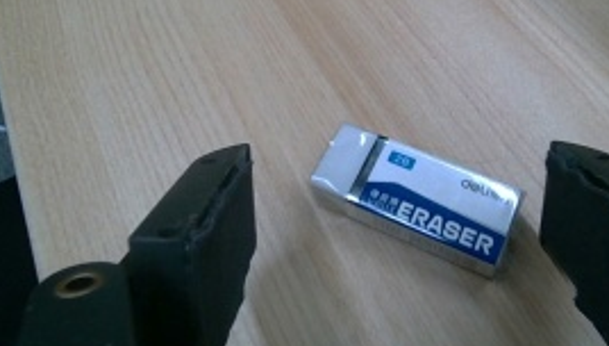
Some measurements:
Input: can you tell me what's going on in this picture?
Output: a wrapped white and blue eraser is lying on a wooden surface between two black gripper fingers.
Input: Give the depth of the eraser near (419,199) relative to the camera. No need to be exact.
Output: 10 cm
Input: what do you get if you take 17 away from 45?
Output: 45 minus 17 is 28.
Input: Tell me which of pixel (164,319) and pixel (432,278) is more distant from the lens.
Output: pixel (432,278)
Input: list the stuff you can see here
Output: an eraser, a wooden surface, two black gripper fingers
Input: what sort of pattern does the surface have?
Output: it has a light wood grain with streaks running along it.
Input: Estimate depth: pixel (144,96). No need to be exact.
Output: 14 cm
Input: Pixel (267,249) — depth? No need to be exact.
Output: 11 cm
